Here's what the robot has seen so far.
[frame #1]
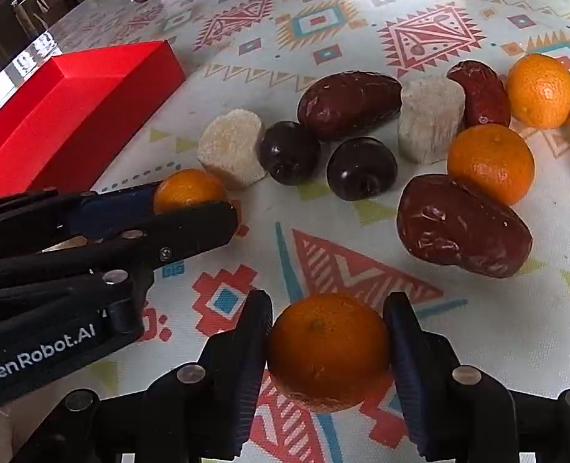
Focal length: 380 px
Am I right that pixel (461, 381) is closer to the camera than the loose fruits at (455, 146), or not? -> yes
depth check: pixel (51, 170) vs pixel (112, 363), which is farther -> pixel (51, 170)
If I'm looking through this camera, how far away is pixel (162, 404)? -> 6.9 centimetres
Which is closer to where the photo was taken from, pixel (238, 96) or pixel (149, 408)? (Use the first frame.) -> pixel (149, 408)
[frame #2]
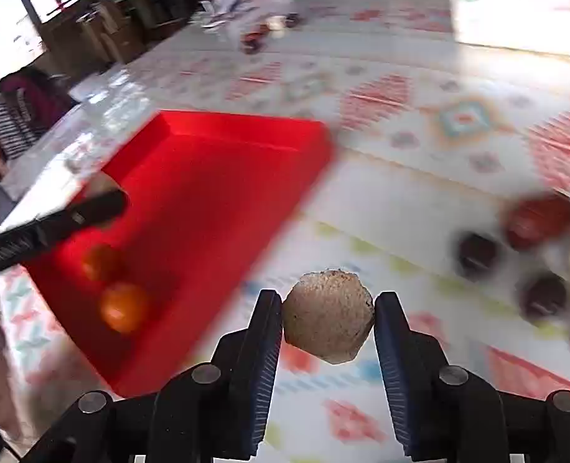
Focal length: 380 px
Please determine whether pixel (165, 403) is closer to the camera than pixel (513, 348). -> yes
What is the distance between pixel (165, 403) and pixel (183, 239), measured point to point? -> 23.8 centimetres
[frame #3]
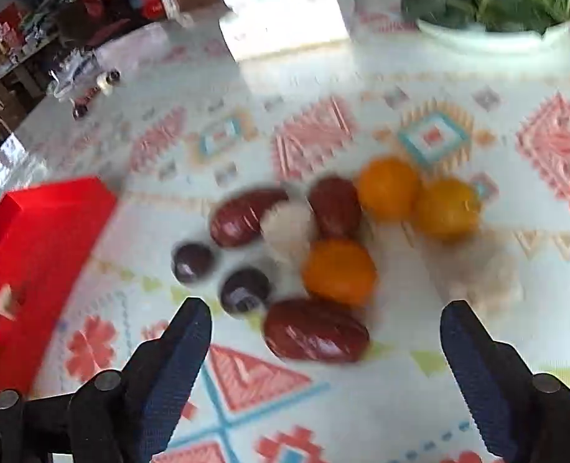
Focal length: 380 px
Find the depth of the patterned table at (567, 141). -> 19.0 centimetres
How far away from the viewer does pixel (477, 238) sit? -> 18.2 centimetres
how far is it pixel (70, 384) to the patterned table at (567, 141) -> 37.4 centimetres
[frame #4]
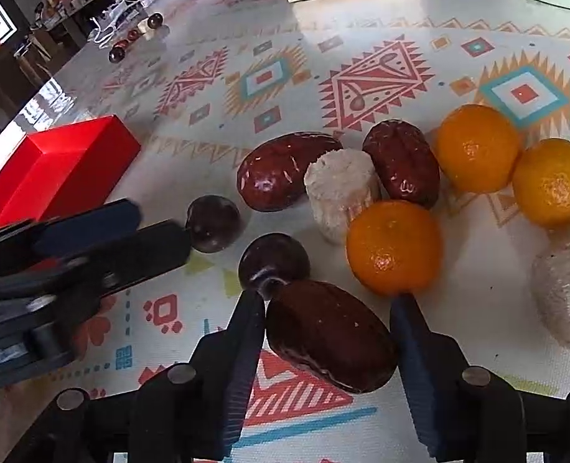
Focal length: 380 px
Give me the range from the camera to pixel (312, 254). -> 16.6 centimetres
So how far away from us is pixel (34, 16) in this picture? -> 380.2 centimetres
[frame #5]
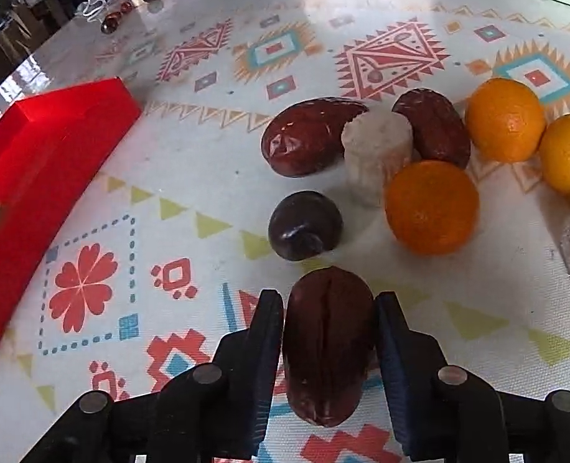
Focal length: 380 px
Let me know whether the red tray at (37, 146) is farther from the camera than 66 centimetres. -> no
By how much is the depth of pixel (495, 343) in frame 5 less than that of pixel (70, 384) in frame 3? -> 11.6 centimetres
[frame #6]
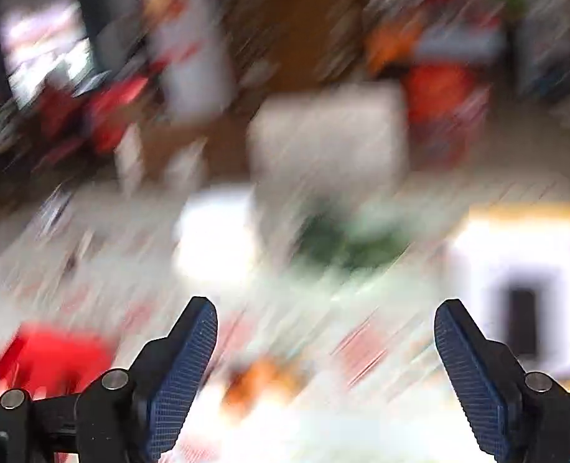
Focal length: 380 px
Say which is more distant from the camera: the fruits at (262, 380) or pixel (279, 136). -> pixel (279, 136)
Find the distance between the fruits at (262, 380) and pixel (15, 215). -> 404.0 centimetres
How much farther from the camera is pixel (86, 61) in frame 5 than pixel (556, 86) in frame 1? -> 30.6 centimetres
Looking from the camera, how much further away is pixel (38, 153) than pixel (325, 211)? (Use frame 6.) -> 257.9 centimetres
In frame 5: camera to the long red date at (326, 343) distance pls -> 10.4 centimetres
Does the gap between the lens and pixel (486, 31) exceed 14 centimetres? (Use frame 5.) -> yes
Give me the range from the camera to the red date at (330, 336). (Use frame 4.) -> 10.6 centimetres
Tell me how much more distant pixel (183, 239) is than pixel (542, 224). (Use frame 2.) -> 13.2 centimetres
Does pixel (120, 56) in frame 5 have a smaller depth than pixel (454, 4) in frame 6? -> yes
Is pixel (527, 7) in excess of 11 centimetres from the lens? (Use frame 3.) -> yes
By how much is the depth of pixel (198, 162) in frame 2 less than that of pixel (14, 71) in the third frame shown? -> 298.4 centimetres
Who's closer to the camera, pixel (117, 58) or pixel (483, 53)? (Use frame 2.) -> pixel (483, 53)
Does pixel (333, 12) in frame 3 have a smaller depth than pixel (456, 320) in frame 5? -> no
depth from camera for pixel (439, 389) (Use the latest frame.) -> 39.3 centimetres
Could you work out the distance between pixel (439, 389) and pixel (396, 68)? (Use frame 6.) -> 255.4 centimetres
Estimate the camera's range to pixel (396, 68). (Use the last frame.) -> 247.4 centimetres
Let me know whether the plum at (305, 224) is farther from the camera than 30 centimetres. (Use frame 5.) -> no
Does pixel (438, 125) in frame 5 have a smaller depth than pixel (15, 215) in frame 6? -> yes
